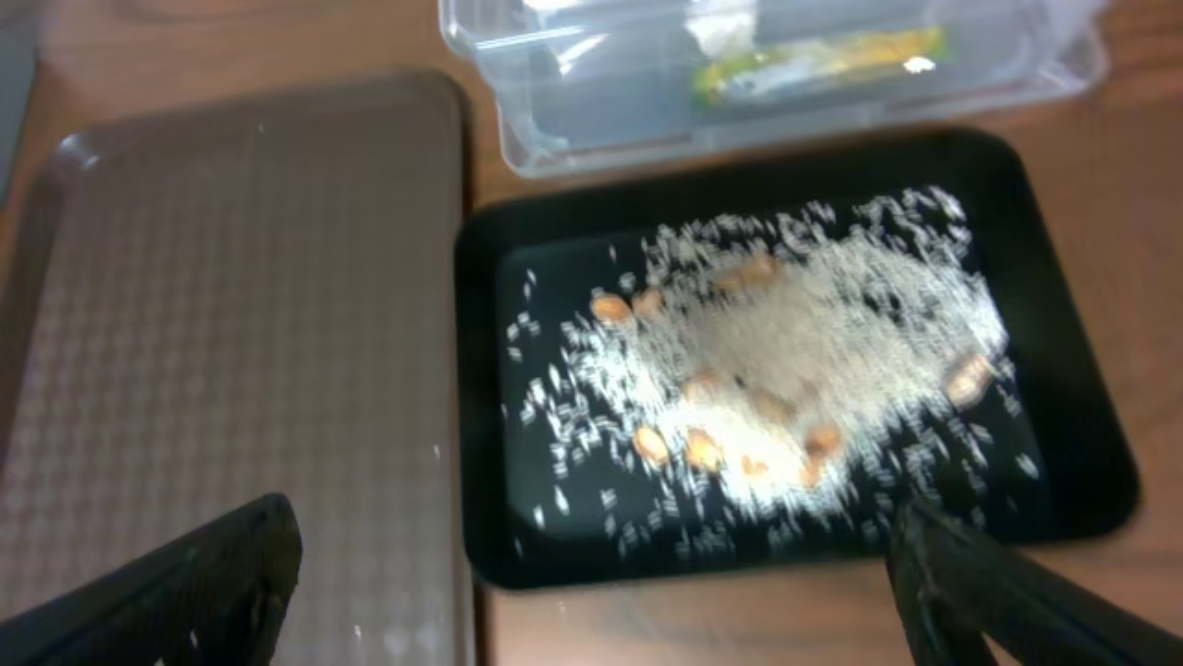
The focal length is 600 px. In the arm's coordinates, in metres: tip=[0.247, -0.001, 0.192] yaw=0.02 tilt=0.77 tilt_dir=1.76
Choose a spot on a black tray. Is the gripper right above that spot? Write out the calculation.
Black tray: at (1078, 502)
Where the gripper would land: (655, 539)
Offset right in the image ≈ 0.178 m
Offset up in the image ≈ 0.015 m
Image right, in the arm's axes = (cos(yaw), sin(yaw)) = (cos(0.02), sin(0.02)) = (1.000, 0.020)
Image up, in the arm's axes = (-sin(yaw), cos(yaw)) = (-0.020, 1.000)
Move = offset right × image right + offset up × image up = 0.178 × (1.000, 0.020) + 0.015 × (-0.020, 1.000) = (0.178, 0.019) m
Goal = tip + move = (0.247, -0.001) + (0.178, 0.019) = (0.425, 0.018) m
Distance to move = √(0.178² + 0.019²) = 0.179 m
Lined up (within 0.02 m)? 0.179 ≥ 0.02, so no
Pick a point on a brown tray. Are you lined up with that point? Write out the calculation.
Brown tray: at (228, 311)
Where the gripper would land: (655, 539)
Offset right in the image ≈ -0.249 m
Offset up in the image ≈ 0.125 m
Image right, in the arm's axes = (cos(yaw), sin(yaw)) = (cos(0.02), sin(0.02)) = (1.000, 0.020)
Image up, in the arm's axes = (-sin(yaw), cos(yaw)) = (-0.020, 1.000)
Move = offset right × image right + offset up × image up = -0.249 × (1.000, 0.020) + 0.125 × (-0.020, 1.000) = (-0.252, 0.120) m
Goal = tip + move = (0.247, -0.001) + (-0.252, 0.120) = (-0.005, 0.119) m
Distance to move = √((-0.252)² + 0.120²) = 0.279 m
Lined up (within 0.02 m)? 0.279 ≥ 0.02, so no
